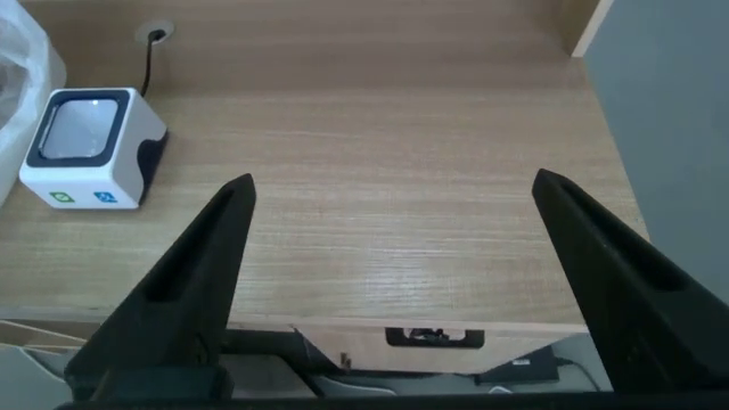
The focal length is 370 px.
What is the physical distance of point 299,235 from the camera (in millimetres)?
338

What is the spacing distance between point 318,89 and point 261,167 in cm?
12.1

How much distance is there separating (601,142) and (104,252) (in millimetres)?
497

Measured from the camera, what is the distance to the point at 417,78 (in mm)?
434

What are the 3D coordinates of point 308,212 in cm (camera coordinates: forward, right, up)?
(34.9, -5.2, -0.7)

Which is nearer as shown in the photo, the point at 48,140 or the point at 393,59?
the point at 48,140

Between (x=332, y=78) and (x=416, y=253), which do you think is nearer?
(x=416, y=253)

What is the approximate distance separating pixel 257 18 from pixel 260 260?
13.71 inches

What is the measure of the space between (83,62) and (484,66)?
0.495 metres

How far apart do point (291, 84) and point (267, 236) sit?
19.3 centimetres

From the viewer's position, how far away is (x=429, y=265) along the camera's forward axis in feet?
1.069

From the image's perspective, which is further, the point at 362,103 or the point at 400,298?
the point at 362,103

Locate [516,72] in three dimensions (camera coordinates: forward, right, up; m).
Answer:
(0.434, 0.179, 0.154)

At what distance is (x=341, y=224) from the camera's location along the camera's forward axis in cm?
34.3

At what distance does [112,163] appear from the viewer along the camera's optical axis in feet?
1.069

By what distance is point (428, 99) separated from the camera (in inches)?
16.39

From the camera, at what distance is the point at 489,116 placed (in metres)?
0.402

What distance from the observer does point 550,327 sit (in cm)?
29.6

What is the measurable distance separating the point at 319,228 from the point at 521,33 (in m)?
0.358

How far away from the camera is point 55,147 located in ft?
1.081

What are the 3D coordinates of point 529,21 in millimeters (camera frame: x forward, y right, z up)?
(479, 214, 237)
